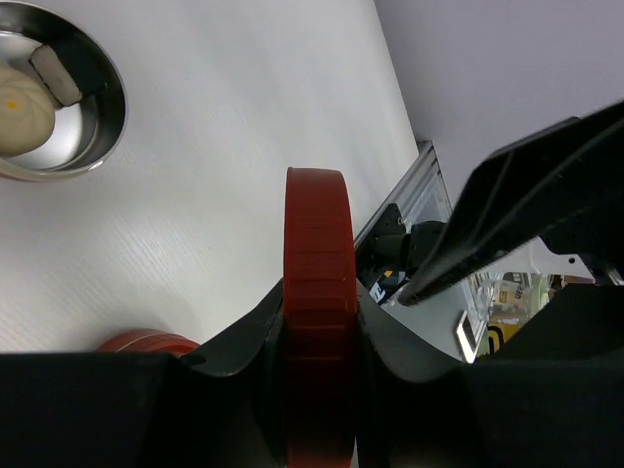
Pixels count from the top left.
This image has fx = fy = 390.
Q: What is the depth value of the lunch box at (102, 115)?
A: Its depth is about 322 millimetres.
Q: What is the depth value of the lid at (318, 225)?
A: Its depth is about 116 millimetres.
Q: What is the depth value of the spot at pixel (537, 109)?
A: Its depth is about 680 millimetres.
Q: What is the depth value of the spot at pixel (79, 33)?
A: Its depth is about 276 millimetres.
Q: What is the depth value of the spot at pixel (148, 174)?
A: Its depth is about 369 millimetres.
